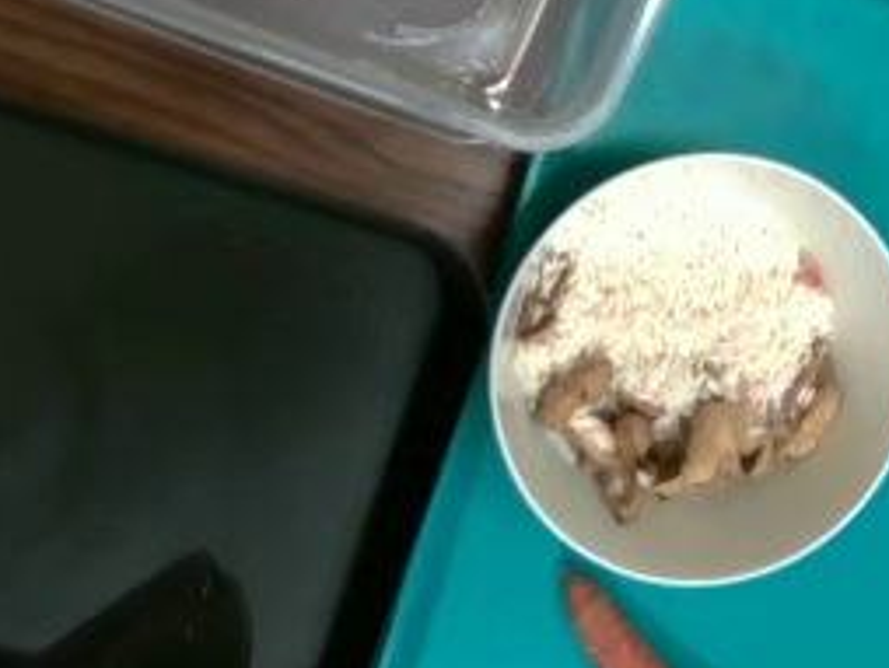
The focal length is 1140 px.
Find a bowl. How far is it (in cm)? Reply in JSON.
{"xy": [733, 529], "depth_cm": 32.9}
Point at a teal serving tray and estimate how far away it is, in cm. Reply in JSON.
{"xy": [852, 57], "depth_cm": 35.5}
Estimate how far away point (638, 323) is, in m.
0.330
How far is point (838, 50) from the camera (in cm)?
35.4
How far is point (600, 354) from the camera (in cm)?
32.7
